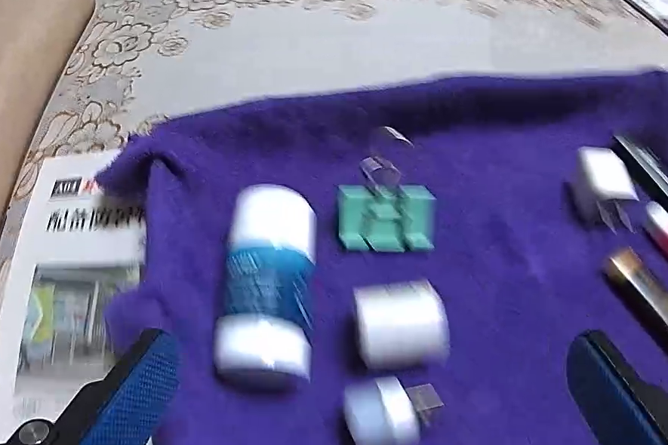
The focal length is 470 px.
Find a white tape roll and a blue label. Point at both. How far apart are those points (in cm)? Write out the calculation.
White tape roll: pixel (400, 325), depth ≈ 17.0 cm
Blue label: pixel (267, 284), depth ≈ 16.8 cm
Offset in the image plane ≈ 5.2 cm
Depth offset = 17.0 - 16.8 = 0.2 cm
Distance = √(offset in the image plane² + depth offset²) = √(5.2² + 0.2²) = 5.2 cm
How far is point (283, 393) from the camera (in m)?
0.17
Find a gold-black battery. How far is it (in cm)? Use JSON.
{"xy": [657, 305], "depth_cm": 19.8}
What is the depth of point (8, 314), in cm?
18.1
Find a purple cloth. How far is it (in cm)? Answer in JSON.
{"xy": [517, 280], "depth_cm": 21.3}
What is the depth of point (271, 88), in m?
0.29
